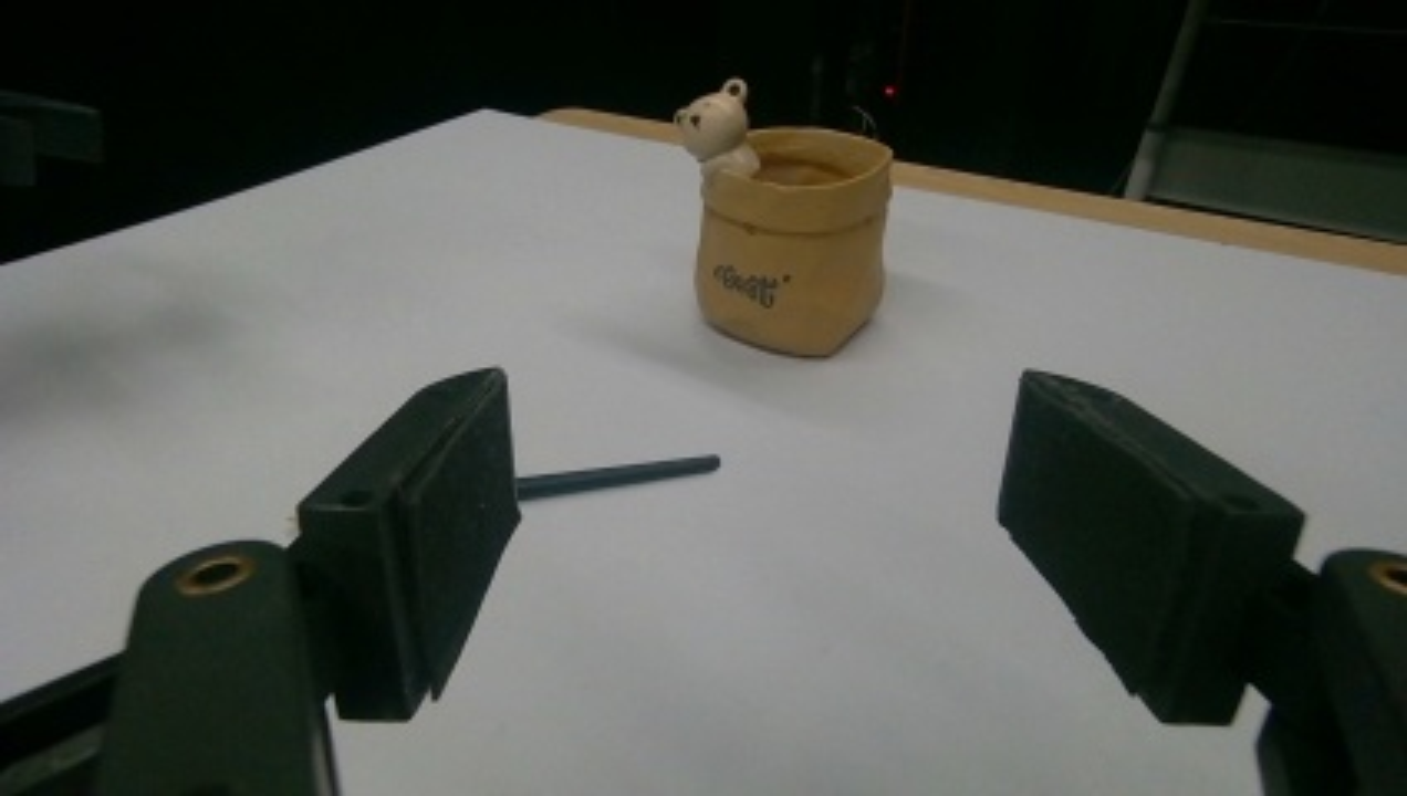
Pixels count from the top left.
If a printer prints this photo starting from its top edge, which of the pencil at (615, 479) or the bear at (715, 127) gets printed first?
the bear
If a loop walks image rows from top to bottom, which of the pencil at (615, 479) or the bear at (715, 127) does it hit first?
the bear
